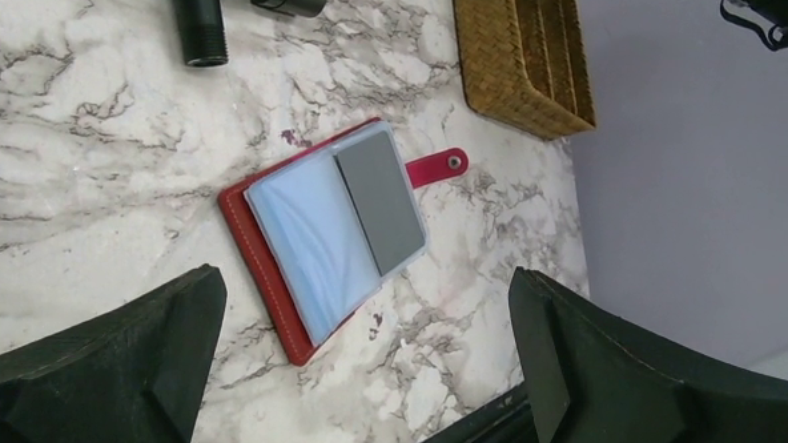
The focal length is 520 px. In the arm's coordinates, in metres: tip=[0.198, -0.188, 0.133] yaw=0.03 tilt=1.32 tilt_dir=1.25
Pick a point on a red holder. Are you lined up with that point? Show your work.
Red holder: pixel (445, 165)
Spot straight below the gripper: (136, 307)
Error right in the image ≈ 0.208 m
Error up in the image ≈ 0.120 m
Image right, in the arm's axes = (cos(yaw), sin(yaw)) = (cos(0.03), sin(0.03)) = (1.000, 0.030)
Image up, in the arm's axes = (-sin(yaw), cos(yaw)) = (-0.030, 1.000)
Move = error right · image right + error up · image up = 0.208 · (1.000, 0.030) + 0.120 · (-0.030, 1.000) = (0.204, 0.126) m
Goal = tip + move = (0.198, -0.188) + (0.204, 0.126) = (0.402, -0.062) m
Length of the move = √(0.204² + 0.126²) = 0.240 m
Lined up (within 0.02 m)? 0.240 ≥ 0.02, so no
